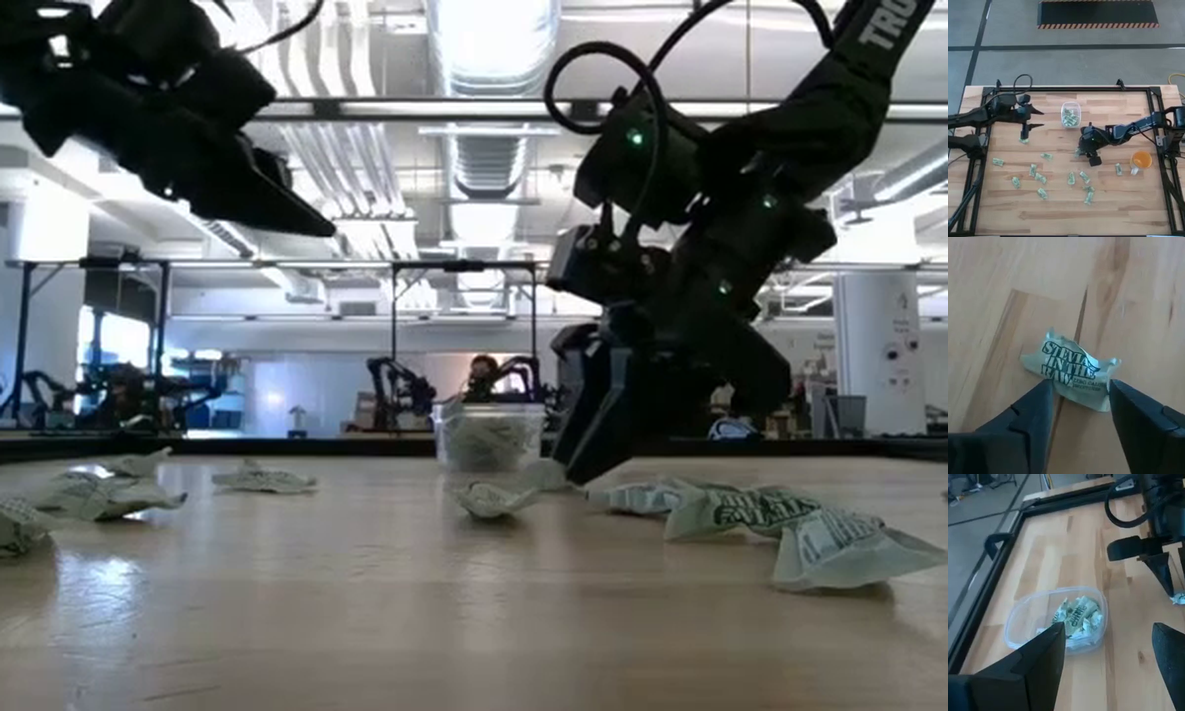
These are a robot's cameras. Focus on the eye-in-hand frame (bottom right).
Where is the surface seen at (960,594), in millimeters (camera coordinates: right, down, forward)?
(-951, 22, 2046)

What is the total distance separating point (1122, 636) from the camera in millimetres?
297

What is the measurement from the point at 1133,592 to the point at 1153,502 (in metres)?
0.140

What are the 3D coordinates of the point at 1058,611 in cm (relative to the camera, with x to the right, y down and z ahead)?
(-1.0, 2.7, 31.2)

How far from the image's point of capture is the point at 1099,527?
20.18 inches

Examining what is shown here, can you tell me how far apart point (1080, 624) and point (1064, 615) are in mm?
29

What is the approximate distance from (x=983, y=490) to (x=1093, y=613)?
14.449ft

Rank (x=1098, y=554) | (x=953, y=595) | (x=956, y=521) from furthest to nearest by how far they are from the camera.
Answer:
(x=956, y=521) → (x=953, y=595) → (x=1098, y=554)

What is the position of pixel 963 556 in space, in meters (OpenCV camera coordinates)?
(-1.155, -0.406, 2.549)

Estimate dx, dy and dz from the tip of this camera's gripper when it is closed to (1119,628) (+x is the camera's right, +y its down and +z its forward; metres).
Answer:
(0.056, 0.034, 0.200)

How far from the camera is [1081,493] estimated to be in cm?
62.9

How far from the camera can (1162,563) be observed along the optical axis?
0.942 feet

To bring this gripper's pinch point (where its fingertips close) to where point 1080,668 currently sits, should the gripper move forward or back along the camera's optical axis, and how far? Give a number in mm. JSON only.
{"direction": "forward", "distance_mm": 179}

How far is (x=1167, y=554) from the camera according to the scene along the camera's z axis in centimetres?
27.9

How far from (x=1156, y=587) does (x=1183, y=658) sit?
0.945 feet

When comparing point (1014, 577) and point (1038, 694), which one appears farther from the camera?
point (1014, 577)

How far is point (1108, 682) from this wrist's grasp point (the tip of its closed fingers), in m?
0.183

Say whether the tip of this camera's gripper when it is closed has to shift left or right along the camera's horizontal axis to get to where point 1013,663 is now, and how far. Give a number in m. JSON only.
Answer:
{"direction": "left", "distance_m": 0.038}

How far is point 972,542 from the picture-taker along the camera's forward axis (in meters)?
2.740

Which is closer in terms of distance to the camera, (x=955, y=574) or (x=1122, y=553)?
(x=1122, y=553)

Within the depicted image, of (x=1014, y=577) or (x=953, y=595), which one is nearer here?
(x=1014, y=577)

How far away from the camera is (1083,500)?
60.4cm

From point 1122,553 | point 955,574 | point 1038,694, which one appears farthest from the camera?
point 955,574

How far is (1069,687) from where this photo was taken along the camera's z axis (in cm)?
27.4

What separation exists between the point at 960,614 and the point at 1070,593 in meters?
1.707

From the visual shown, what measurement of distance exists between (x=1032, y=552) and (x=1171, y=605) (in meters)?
0.341

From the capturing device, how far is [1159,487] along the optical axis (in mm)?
266
